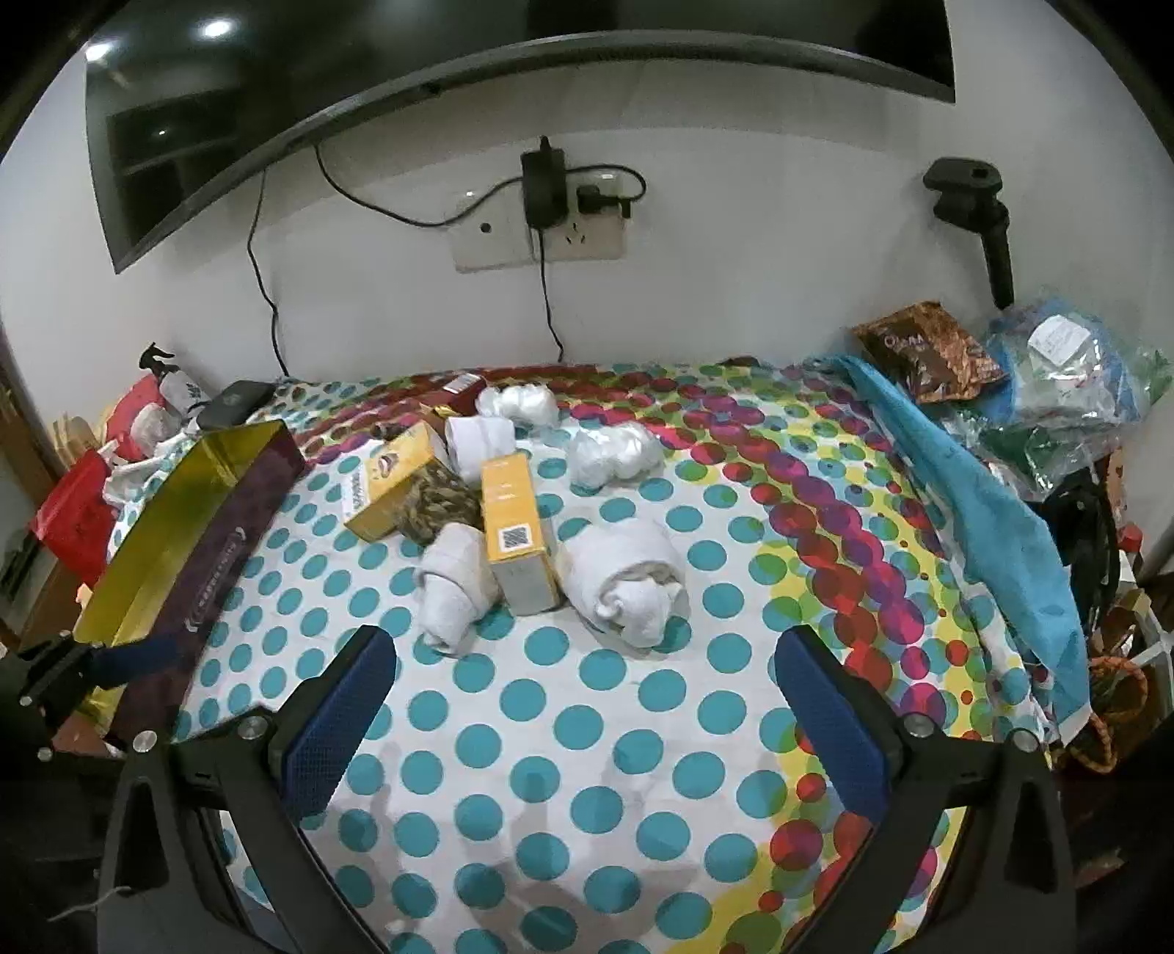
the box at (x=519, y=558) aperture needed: 3.1 cm.
